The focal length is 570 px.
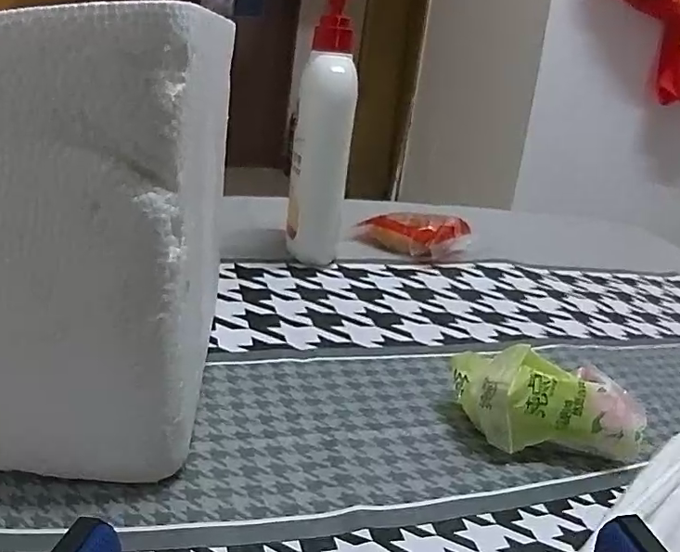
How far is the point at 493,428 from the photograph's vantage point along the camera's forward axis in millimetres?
226

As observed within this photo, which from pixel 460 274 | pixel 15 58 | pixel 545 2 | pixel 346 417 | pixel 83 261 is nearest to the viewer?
pixel 15 58

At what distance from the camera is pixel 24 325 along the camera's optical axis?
15.9cm

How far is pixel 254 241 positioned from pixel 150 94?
297mm

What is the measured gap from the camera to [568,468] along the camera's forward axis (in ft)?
0.738

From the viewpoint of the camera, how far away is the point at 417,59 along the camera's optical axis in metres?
2.081

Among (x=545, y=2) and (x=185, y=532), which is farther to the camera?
(x=545, y=2)

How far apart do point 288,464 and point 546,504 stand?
105 mm

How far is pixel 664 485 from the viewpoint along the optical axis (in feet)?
0.617

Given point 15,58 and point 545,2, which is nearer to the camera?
point 15,58

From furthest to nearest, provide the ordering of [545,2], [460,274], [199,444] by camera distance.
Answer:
[545,2]
[460,274]
[199,444]

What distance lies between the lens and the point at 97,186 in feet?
0.482

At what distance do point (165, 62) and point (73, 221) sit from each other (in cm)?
5.1

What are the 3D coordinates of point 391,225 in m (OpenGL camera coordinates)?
(0.040, 0.040, -0.449)

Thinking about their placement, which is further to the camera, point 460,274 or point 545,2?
point 545,2

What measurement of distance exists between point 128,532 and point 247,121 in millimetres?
3857

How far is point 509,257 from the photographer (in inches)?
18.41

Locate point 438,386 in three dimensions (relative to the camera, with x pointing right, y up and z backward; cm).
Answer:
(4.9, -5.4, -27.7)

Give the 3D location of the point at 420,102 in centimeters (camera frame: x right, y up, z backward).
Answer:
(29.8, 66.0, -207.8)

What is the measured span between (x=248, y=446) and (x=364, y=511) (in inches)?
2.21

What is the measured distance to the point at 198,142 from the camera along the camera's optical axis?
183 millimetres

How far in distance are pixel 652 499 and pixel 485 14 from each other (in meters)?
1.689

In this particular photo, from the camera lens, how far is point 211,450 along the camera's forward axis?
0.711 feet
